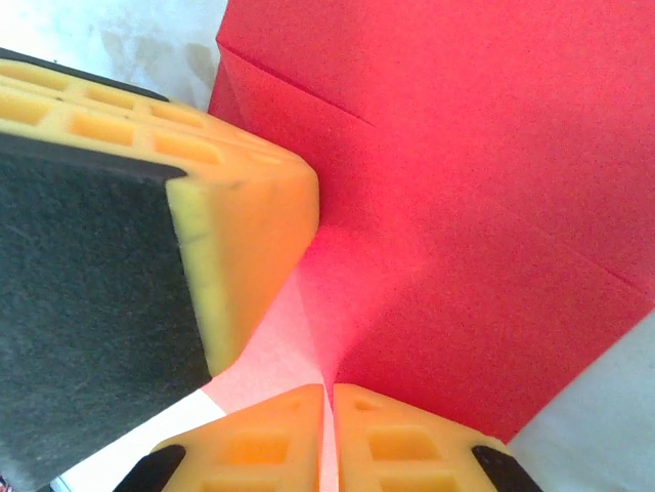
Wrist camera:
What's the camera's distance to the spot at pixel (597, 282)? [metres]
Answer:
0.062 metres or so.
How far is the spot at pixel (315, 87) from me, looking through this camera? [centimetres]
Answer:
Depth: 7.9 centimetres.
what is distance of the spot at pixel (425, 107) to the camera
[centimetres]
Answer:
About 6.9 centimetres.
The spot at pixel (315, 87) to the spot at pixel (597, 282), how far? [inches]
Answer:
Around 2.4 inches.
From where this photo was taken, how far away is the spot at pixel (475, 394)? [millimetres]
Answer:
Estimated at 78 millimetres.
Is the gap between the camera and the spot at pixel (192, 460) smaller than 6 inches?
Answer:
yes
